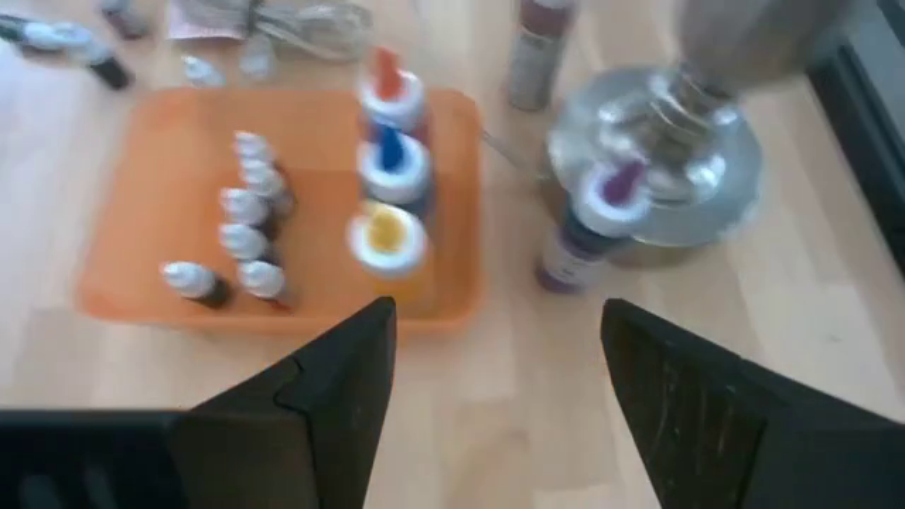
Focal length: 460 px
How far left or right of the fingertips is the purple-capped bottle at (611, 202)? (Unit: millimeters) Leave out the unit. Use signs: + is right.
53
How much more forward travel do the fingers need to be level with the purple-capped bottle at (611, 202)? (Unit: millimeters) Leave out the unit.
87
